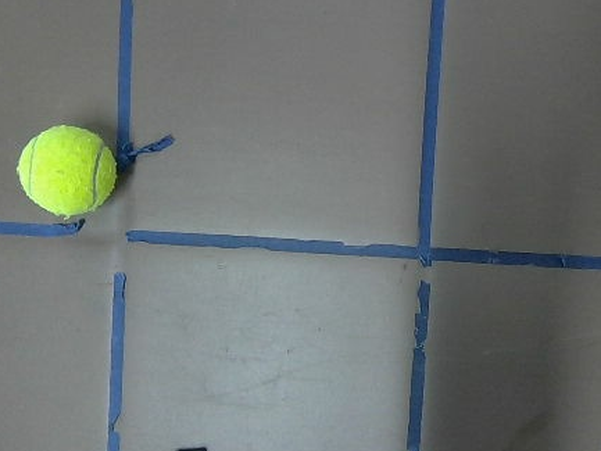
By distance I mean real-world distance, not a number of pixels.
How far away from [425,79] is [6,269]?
1.208 ft

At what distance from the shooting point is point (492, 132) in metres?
0.476

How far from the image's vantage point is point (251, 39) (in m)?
0.500

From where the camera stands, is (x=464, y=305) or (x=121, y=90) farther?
(x=121, y=90)

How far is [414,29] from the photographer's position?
0.481 metres

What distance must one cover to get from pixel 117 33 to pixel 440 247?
0.302 m

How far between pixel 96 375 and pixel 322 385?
0.605 feet

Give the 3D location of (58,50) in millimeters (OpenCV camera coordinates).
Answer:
(-190, -138, 524)

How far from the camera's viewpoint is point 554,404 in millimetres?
481

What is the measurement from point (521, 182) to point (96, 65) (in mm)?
343

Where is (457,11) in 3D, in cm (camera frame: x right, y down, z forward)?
(11.8, -16.1, 47.5)

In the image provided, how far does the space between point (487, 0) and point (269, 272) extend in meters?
0.266

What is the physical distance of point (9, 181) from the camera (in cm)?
53.7

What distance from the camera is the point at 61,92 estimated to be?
1.725 feet

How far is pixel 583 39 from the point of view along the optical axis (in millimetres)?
462

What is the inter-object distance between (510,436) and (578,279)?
13.3 centimetres

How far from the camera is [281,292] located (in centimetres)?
50.8

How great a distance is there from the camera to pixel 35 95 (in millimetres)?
529

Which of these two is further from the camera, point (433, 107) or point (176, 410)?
point (176, 410)

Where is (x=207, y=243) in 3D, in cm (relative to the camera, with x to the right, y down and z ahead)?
(-7.3, 1.4, 51.5)

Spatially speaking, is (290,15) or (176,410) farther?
(176,410)
